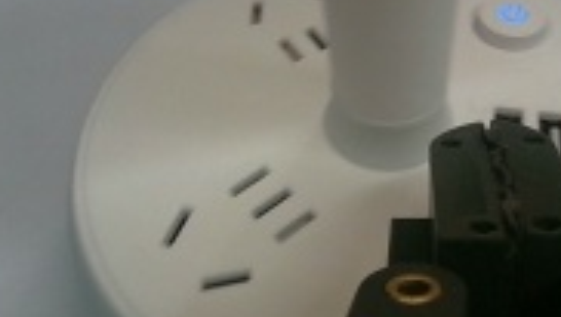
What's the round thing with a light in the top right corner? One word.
Button
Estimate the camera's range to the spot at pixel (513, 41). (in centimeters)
Somewhere near 13.6 centimeters.
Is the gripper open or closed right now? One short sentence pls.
The gripper looks closed, with its jaws meeting along a jagged seam.
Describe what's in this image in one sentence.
A black gripper part at the lower right is over a round white base with socket slots, a white column and a glowing blue light.
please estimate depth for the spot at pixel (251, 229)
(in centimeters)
Roughly 11.8 centimeters from the viewpoint.
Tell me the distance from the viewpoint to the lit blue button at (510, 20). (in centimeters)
Maybe 13.9 centimeters.
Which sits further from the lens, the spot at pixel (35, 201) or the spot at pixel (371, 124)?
I'd go with the spot at pixel (35, 201).
